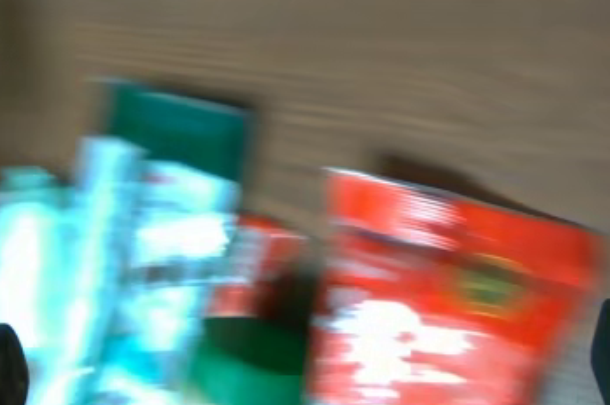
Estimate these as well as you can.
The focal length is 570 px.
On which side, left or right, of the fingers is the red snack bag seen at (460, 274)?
Right.

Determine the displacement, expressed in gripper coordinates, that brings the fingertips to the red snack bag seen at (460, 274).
Right: 6.9 centimeters, down: 7.2 centimeters and forward: 12.3 centimeters.

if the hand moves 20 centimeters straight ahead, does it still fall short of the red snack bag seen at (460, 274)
No.

